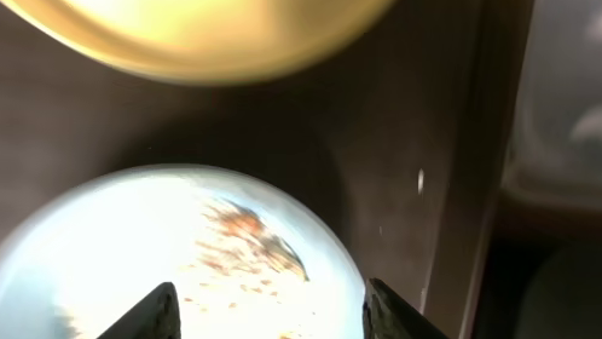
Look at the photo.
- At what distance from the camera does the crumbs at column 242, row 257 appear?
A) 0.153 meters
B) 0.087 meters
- A) 0.153 meters
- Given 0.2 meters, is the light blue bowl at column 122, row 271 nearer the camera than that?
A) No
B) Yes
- B) Yes
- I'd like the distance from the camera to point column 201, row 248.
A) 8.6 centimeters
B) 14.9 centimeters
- B) 14.9 centimeters
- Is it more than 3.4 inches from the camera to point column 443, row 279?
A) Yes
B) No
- A) Yes
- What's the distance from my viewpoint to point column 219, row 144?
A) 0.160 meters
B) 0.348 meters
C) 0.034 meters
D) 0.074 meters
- A) 0.160 meters
